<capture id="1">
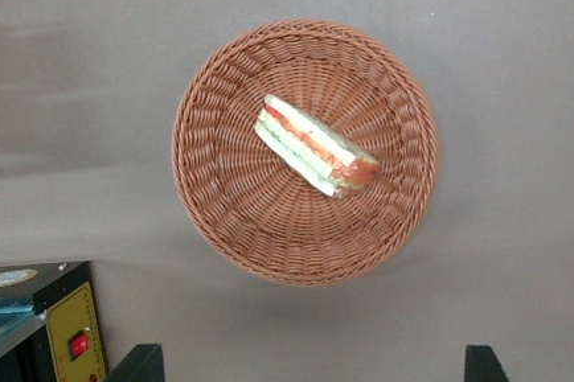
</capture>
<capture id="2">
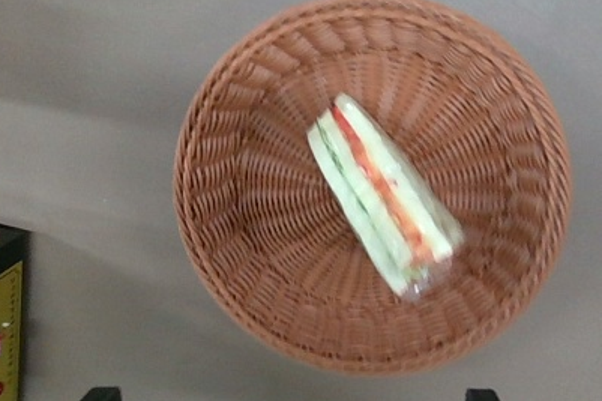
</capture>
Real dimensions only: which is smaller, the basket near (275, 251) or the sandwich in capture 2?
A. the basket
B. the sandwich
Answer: B.
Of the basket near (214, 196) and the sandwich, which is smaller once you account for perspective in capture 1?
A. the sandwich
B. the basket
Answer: A.
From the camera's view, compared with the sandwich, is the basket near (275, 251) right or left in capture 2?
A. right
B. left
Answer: B.
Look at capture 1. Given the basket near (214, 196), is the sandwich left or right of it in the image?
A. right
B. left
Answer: A.
